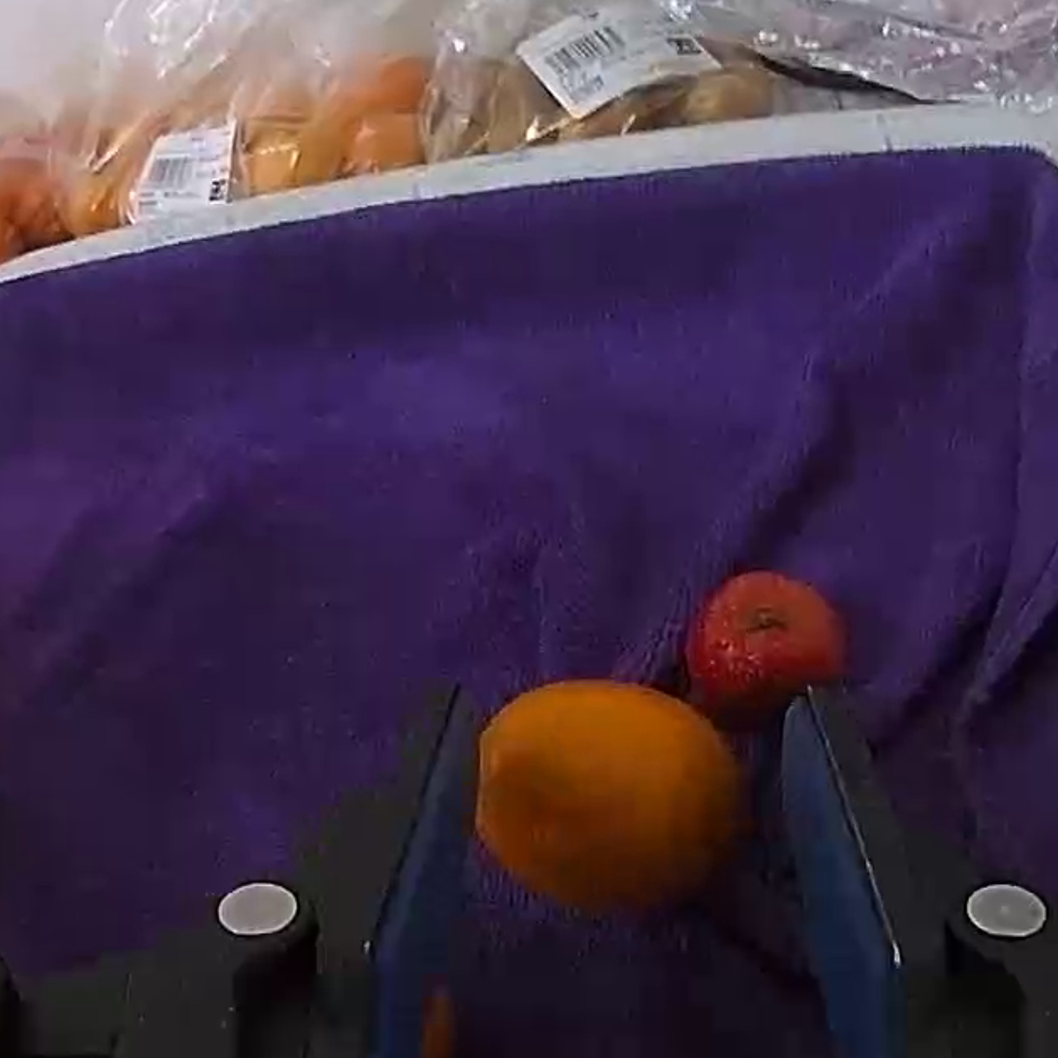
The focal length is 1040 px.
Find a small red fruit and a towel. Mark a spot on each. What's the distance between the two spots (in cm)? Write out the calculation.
Small red fruit: at (764, 637), depth ≈ 15.0 cm
Towel: at (211, 499), depth ≈ 22.8 cm
Offset across the image ≈ 11.8 cm
Depth offset = 22.8 − 15.0 = 7.8 cm
Straight-line distance = √(offset across the image² + depth offset²) = √(11.8² + 7.8²) = 14.1 cm
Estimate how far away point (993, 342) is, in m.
0.194
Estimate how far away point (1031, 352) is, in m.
0.181
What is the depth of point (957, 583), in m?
0.162
